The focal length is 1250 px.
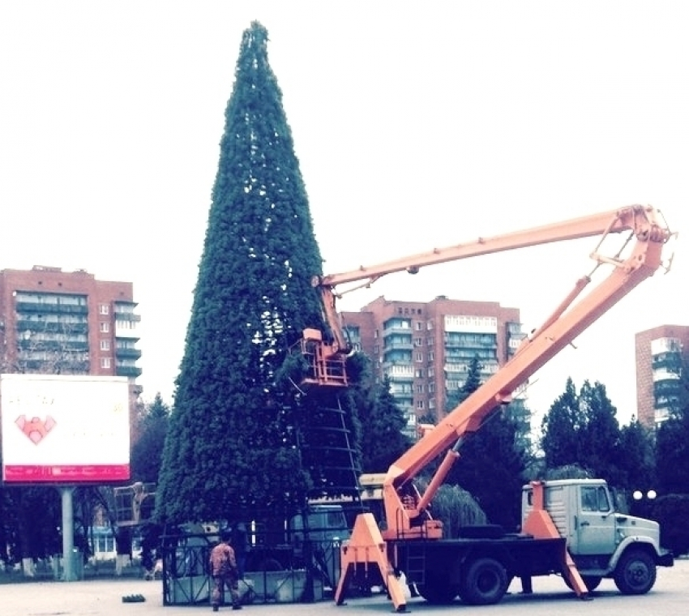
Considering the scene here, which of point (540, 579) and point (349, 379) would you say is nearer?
point (349, 379)

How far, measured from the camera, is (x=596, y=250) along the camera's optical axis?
26375mm

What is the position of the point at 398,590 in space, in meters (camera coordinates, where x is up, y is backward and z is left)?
(-5.68, -25.22, -1.08)

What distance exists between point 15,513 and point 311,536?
92.1ft

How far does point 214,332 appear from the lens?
30.5m

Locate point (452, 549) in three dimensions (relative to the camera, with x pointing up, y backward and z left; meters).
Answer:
(-5.15, -26.67, -2.30)

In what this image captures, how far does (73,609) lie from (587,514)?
12.6 metres

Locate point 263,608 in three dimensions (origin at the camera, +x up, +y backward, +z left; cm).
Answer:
(-666, -2781, 179)

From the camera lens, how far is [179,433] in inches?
1201

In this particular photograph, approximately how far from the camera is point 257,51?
108 ft

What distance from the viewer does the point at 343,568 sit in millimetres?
27344

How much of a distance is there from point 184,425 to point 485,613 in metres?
9.63

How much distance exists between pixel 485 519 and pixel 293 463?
81.4 ft

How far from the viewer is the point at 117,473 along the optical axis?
4509cm

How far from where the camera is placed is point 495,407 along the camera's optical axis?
27797 millimetres

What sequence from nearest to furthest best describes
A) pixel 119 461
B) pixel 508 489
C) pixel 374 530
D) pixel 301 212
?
pixel 374 530 → pixel 301 212 → pixel 119 461 → pixel 508 489

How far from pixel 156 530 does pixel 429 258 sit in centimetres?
2501

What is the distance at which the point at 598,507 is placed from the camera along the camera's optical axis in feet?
95.1

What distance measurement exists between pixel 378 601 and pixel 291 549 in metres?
2.51

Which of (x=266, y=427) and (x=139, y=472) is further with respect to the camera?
(x=139, y=472)

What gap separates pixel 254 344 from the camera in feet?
99.6

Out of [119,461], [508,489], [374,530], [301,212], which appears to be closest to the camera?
[374,530]

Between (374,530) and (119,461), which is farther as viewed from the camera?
(119,461)
